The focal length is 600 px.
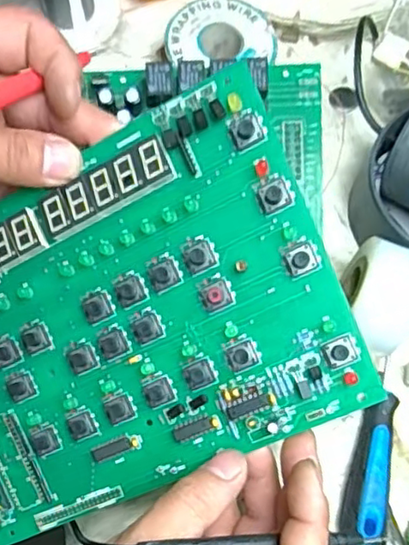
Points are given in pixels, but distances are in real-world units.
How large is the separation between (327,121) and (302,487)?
26.2 centimetres

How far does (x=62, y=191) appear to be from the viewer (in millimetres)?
287

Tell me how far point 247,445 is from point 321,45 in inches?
11.76

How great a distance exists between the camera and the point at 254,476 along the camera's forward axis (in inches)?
10.77

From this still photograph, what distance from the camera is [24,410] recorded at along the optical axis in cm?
29.0

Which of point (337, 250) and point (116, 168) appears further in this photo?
point (337, 250)

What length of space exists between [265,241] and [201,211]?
0.032 metres

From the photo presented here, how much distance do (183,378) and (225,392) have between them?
21 millimetres

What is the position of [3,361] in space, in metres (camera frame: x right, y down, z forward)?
(-0.102, 0.044, 0.291)

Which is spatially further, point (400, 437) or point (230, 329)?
point (400, 437)

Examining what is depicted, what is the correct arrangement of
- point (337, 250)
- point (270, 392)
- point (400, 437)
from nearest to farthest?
point (270, 392) → point (400, 437) → point (337, 250)

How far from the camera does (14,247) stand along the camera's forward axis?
29.0 centimetres

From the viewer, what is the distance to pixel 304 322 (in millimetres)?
275

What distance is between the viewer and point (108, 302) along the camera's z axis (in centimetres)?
28.8

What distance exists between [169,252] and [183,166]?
0.124ft

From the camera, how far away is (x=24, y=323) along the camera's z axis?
0.295 meters

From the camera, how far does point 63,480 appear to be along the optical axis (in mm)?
285

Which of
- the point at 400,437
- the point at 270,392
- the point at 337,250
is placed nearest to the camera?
the point at 270,392

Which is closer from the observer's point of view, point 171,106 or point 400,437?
point 171,106

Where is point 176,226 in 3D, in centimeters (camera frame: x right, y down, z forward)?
(-1.4, -1.9, 28.7)

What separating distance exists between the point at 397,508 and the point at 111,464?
0.163 m

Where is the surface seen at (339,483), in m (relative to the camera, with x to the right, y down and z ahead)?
(0.077, 0.119, 0.329)

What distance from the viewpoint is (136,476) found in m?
0.280
